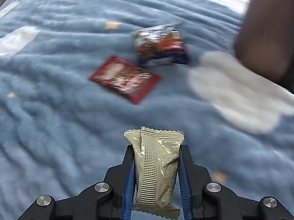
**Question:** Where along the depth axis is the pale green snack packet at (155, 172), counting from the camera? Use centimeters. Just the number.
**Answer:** 10.1

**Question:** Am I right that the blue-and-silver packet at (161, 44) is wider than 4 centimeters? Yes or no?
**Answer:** yes

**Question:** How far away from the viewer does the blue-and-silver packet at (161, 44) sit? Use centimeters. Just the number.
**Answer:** 25.4

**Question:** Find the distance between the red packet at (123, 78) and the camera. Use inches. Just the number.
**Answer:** 10.1

